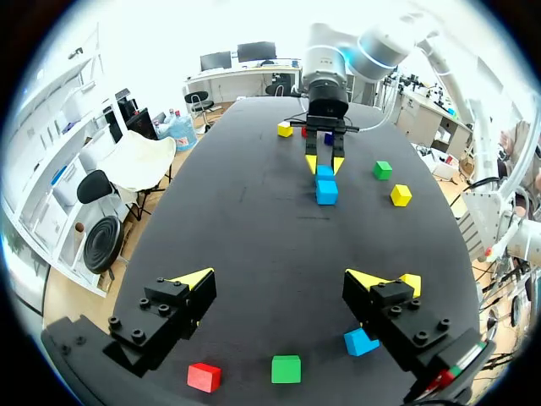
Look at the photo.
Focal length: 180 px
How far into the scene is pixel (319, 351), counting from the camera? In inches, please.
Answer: 6.2 inches
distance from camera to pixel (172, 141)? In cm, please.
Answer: 109.2 centimetres
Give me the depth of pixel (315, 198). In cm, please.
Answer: 31.3 centimetres
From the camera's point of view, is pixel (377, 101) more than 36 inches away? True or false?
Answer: True
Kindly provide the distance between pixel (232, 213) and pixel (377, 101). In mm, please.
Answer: 2911 millimetres
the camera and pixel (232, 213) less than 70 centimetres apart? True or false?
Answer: True
